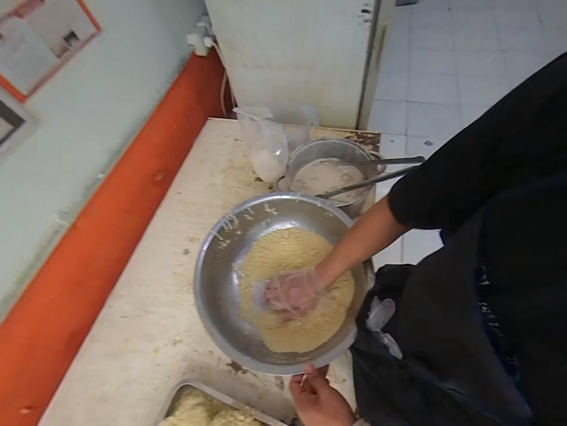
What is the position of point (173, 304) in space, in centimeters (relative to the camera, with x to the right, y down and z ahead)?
(-28.9, 23.9, 66.9)

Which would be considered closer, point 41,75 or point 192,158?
point 41,75

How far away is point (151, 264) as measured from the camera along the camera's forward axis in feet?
2.42

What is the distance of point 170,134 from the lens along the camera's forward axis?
1.01 m

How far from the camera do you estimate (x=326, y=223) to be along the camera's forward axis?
2.131 feet

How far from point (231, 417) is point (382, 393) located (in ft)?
0.94

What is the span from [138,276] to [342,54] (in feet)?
2.96

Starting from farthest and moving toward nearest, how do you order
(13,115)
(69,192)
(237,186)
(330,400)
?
(237,186)
(69,192)
(13,115)
(330,400)

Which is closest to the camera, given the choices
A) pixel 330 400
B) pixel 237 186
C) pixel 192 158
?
pixel 330 400

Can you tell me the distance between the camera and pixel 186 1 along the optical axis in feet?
3.27

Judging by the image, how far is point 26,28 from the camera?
21.09 inches

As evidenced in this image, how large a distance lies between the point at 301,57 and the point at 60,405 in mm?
1118

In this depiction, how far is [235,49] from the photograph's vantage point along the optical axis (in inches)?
34.21

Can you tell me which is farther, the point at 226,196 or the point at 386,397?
the point at 226,196

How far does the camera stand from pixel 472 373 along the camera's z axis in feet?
0.75

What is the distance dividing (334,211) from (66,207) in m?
0.68

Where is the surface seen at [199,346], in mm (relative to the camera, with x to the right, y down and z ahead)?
(-202, 321, 612)

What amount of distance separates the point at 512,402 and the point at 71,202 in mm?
882

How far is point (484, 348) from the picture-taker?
216 millimetres

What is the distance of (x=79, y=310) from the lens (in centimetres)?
73.9

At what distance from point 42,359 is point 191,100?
3.132 feet

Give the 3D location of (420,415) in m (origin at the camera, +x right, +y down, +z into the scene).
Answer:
(0.189, 0.278, 0.350)

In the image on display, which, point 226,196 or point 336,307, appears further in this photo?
point 226,196
